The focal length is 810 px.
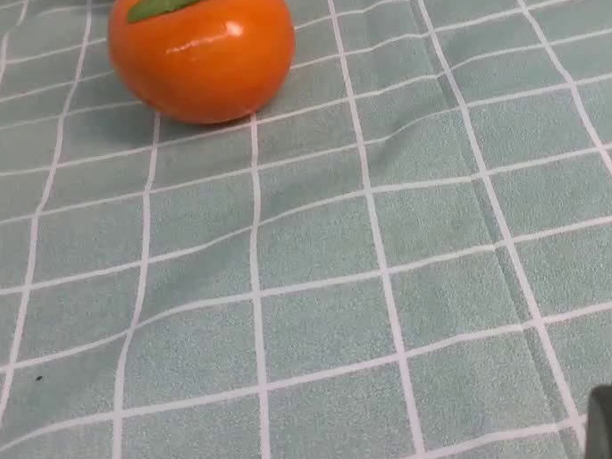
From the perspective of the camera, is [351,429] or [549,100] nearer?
[351,429]

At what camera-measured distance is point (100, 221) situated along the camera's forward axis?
361mm

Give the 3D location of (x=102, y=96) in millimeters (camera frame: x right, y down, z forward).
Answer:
(-105, -69, 438)

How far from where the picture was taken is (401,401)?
9.80 inches

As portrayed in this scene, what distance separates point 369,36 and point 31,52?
20.9 cm

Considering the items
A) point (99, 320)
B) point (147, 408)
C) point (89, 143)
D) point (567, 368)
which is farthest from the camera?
point (89, 143)

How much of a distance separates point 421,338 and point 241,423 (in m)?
0.06

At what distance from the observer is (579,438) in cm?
22.3

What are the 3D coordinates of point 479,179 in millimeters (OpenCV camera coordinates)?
(67, -20, 312)

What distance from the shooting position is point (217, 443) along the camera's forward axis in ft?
0.85

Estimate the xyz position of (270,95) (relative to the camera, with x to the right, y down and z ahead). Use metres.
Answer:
(-0.016, -0.063, 0.383)

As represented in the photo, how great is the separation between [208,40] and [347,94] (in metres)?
0.07

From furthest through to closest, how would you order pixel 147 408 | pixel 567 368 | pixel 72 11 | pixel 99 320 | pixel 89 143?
pixel 72 11 → pixel 89 143 → pixel 99 320 → pixel 147 408 → pixel 567 368

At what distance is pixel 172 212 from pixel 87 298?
51 mm

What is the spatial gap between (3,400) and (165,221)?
0.308 feet

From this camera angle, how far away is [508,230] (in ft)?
0.94

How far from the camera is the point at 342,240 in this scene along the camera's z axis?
0.31 m

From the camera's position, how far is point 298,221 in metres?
0.32

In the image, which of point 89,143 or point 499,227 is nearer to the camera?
point 499,227

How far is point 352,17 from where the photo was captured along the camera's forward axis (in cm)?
43.1

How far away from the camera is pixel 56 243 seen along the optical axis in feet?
1.18

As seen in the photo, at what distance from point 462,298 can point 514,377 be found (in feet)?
0.12

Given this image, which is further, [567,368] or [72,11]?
[72,11]
